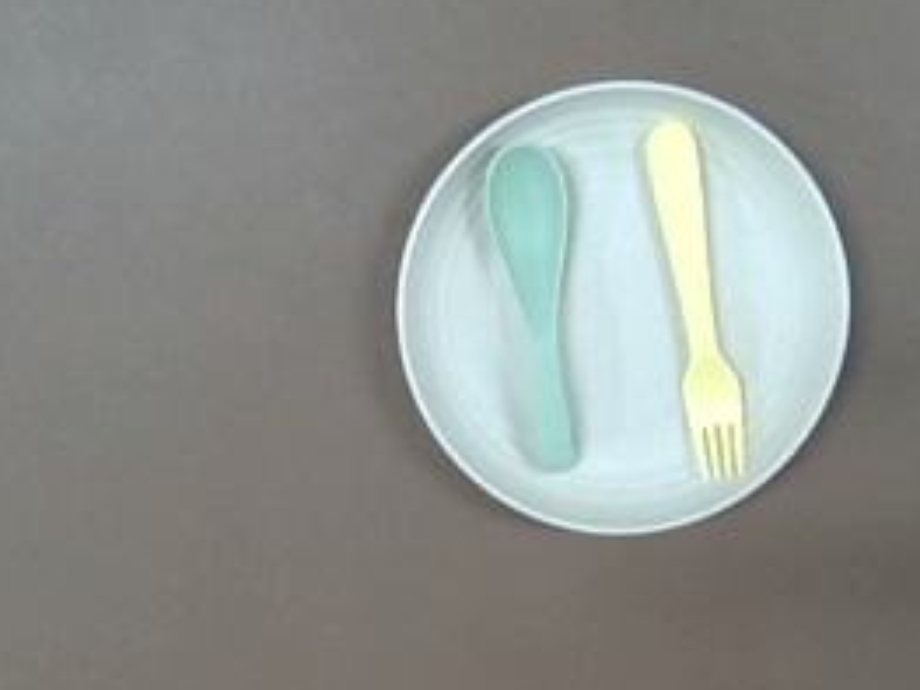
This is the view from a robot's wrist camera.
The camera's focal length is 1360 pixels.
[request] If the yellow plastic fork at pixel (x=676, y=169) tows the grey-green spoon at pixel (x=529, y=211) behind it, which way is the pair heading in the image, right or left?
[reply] right
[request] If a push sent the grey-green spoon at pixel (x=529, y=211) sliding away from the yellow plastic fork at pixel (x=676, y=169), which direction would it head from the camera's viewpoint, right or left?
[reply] left
